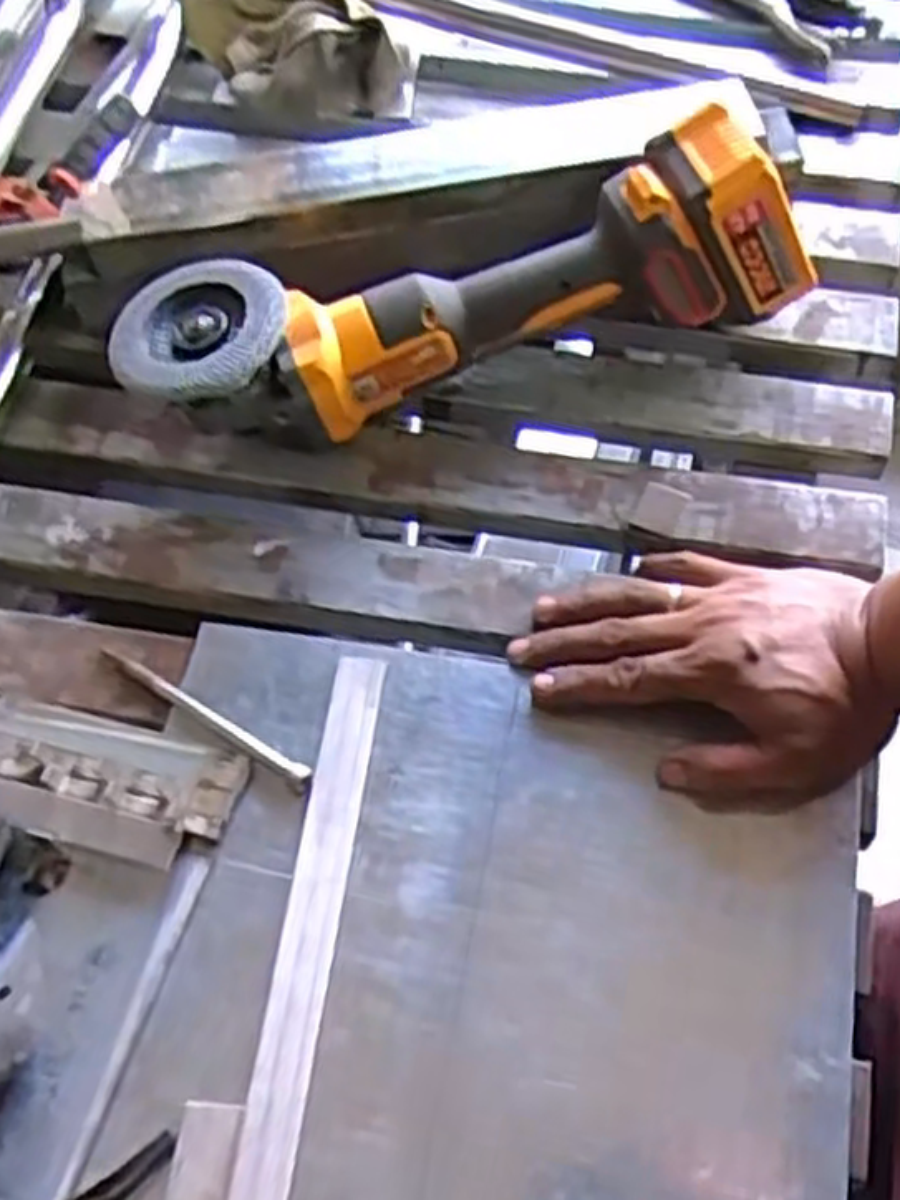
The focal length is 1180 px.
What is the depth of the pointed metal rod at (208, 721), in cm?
58.5
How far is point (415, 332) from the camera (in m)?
0.614
